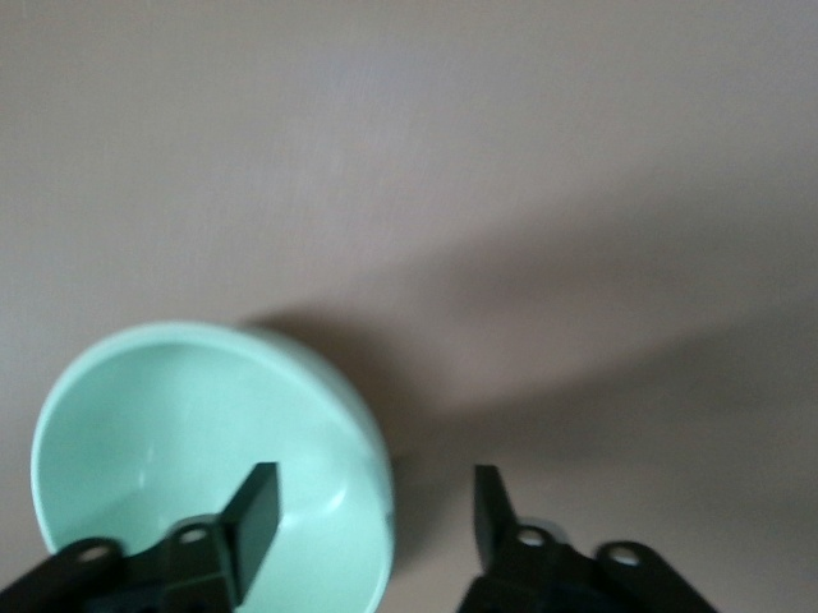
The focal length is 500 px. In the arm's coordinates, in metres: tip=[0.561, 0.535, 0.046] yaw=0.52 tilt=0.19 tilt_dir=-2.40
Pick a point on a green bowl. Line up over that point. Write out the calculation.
Green bowl: pixel (157, 422)
Where the gripper would land: (387, 471)
Error right in the picture ~ -0.105 m
Error up in the picture ~ 0.005 m
Picture right, in the arm's axes = (cos(yaw), sin(yaw)) = (cos(0.52), sin(0.52)) = (0.868, 0.497)
Picture up, in the arm's axes = (-sin(yaw), cos(yaw)) = (-0.497, 0.868)
Move = error right * picture right + error up * picture up = -0.105 * (0.868, 0.497) + 0.005 * (-0.497, 0.868) = (-0.094, -0.048) m
Target = tip + move = (0.561, 0.535) + (-0.094, -0.048) = (0.467, 0.487) m
Length of the move = sqrt((-0.094)**2 + (-0.048)**2) = 0.106 m
Lined up before moving (within 0.02 m)? 0.106 >= 0.02, so no
